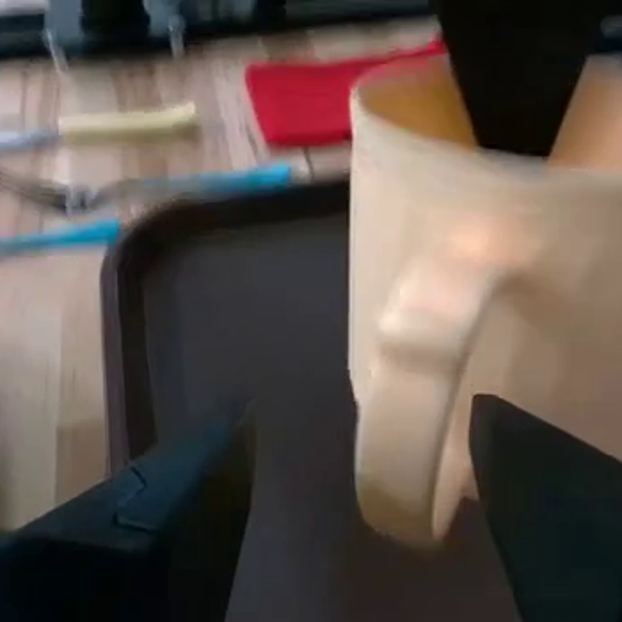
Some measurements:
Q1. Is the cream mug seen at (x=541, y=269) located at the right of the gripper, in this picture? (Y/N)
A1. Y

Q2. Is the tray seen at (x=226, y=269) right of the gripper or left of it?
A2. Left, that's it.

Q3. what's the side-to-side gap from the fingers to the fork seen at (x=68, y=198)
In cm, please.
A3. 19.3 cm left or so.

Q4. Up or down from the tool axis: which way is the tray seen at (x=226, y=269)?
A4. You'd move down.

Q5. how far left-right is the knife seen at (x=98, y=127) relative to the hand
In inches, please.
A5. 7.4 in left.

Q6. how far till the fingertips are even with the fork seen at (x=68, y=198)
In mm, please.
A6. Roughly 326 mm.

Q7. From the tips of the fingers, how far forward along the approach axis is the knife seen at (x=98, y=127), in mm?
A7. 390 mm along the approach axis.

